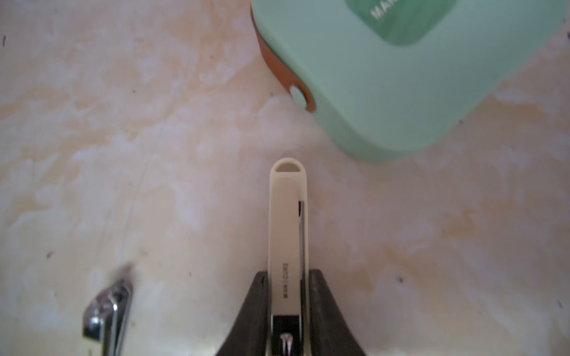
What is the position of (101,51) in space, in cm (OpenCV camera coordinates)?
(-11.3, -7.2, 12.3)

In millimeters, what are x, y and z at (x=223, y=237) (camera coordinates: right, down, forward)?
(-32, 30, 105)

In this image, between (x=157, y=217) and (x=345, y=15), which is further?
(x=157, y=217)

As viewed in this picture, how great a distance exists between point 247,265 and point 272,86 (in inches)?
3.63

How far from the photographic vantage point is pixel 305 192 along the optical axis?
10.0cm

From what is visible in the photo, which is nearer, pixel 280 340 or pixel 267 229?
pixel 280 340

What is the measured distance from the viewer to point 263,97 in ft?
0.37

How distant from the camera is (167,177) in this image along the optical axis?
0.364 ft

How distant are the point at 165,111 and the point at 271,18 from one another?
2.96 inches

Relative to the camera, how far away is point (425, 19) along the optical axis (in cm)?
8.4

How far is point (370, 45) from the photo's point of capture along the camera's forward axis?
85 millimetres

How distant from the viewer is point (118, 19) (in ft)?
0.41

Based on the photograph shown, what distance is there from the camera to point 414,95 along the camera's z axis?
0.08m

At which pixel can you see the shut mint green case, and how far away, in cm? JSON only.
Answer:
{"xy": [401, 76], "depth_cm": 8.2}

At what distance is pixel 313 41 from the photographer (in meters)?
0.09

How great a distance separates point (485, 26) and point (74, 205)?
0.21 meters

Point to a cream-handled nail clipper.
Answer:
[287, 216]

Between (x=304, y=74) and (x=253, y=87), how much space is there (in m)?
0.04
